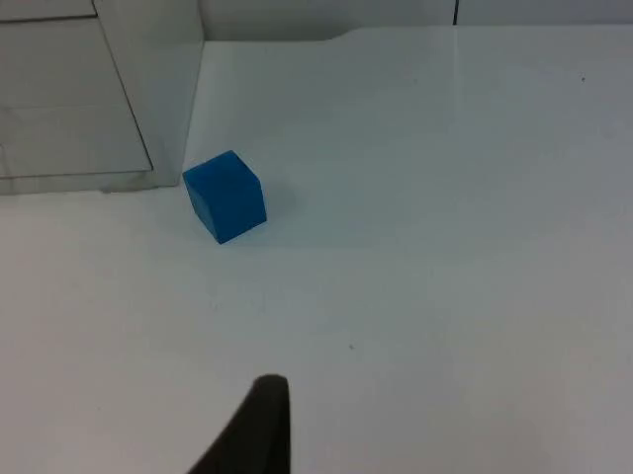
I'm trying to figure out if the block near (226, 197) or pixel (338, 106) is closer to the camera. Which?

The block near (226, 197).

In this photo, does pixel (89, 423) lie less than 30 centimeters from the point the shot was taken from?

No.

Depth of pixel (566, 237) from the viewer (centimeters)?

51.3 centimeters.

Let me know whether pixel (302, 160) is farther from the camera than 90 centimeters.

No.

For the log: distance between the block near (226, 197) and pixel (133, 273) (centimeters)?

10.4 centimeters.

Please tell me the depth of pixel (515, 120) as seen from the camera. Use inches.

24.2 inches.

